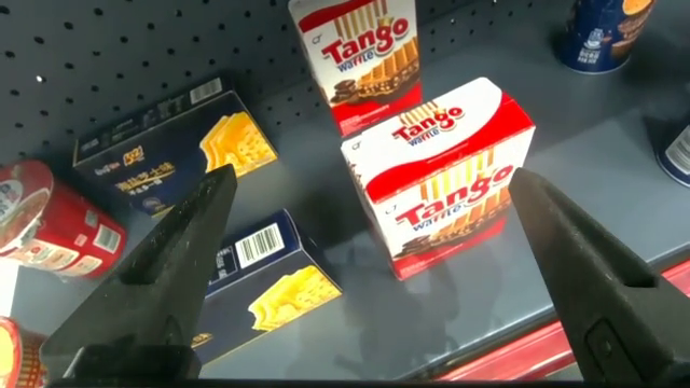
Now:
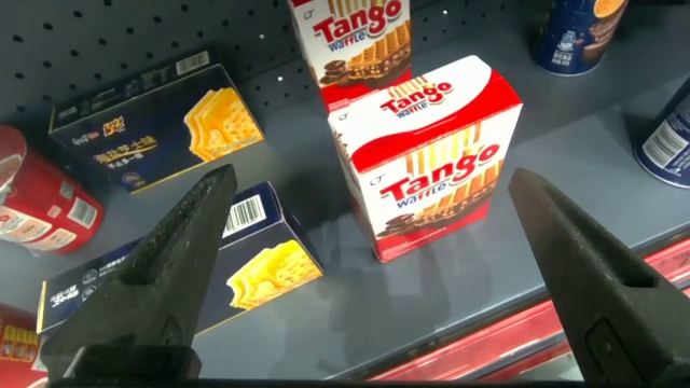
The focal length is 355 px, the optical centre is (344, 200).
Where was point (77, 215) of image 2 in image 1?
[102, 241]
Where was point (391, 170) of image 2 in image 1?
[406, 198]
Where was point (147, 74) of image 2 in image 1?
[162, 104]
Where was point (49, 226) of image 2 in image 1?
[76, 254]
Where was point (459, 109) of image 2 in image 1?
[471, 135]
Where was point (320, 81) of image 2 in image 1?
[331, 100]
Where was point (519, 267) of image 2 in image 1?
[538, 282]
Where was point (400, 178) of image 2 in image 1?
[415, 204]
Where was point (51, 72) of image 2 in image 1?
[73, 108]
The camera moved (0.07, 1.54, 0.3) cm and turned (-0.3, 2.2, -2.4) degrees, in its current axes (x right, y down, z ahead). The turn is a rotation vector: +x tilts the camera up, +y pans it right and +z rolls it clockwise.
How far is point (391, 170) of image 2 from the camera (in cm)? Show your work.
Same point in image 1: (406, 198)
Lens distortion: small
Without the rotation = (406, 198) rotated by (0.3, -2.2, 2.4) degrees = (392, 198)
Disparity in y = 198 - 170 = 28 px
Pixels from centre = 198 - 200 = -2 px
Depth = (focal length × move down - pixels from centre × move ahead) / disparity = (355 × 1.54 - (-2) × 0.3) / 28 = (546.7 - (-0.6)) / 28 = 547.3 / 28 = 19.5 cm
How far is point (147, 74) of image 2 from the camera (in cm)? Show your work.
Same point in image 1: (162, 104)
Lens distortion: small
Without the rotation = (162, 104) rotated by (0.3, -2.2, 2.4) degrees = (148, 92)
Disparity in y = 92 - 74 = 18 px
Pixels from centre = 92 - 200 = -108 px
Depth = (focal length × move down - pixels from centre × move ahead) / disparity = (355 × 1.54 - (-108) × 0.3) / 18 = (546.7 - (-32.4)) / 18 = 579.1 / 18 = 32.2 cm
